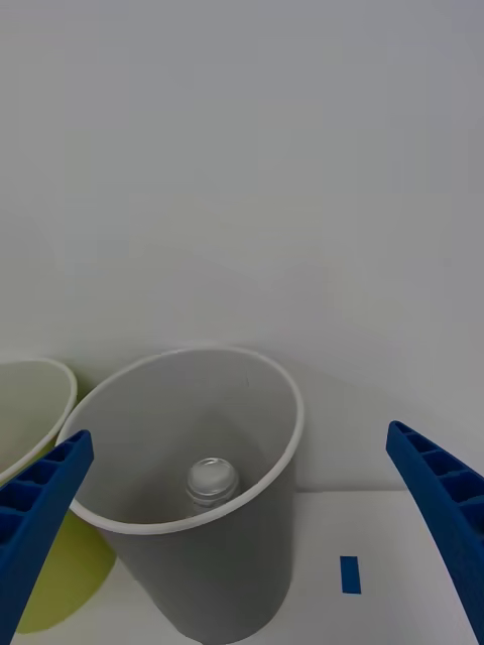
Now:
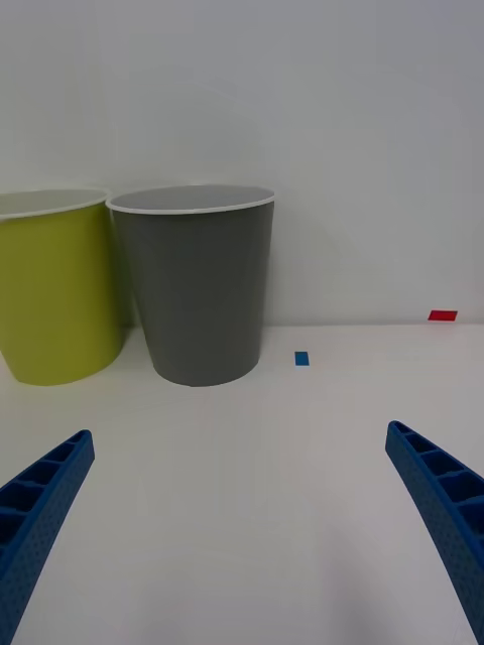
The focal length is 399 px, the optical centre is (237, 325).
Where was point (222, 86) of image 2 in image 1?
[208, 231]
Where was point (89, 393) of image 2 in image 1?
out of view
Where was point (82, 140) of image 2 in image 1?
[33, 306]
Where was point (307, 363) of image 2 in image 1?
[357, 587]
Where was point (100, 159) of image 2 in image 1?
[61, 326]
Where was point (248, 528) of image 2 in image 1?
out of view
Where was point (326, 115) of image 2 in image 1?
[366, 255]
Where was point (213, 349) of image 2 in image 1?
[225, 616]
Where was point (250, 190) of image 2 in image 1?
[263, 365]
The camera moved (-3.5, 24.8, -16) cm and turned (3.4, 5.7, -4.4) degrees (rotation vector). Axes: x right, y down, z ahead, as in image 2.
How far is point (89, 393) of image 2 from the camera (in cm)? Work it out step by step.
Match in image 1: out of view, so can't triangulate
Depth: about 51.0 cm
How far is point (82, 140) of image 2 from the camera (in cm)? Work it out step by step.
Match in image 1: (33, 306)
Lens distortion: small
Corrected for the turn = (33, 306) rotated by (-3.4, -5.7, 4.4) degrees = (-18, 311)
Shift in y = 311 - 140 = 171 px
Pixels from centre = 311 - 325 = -14 px
Depth = (focal length * move down - pixels from centre * move ahead) / shift = (399 * 24.8 - (-14) * (-16)) / 171 = (9895.2 - 224) / 171 = 9671.2 / 171 = 56.6 cm
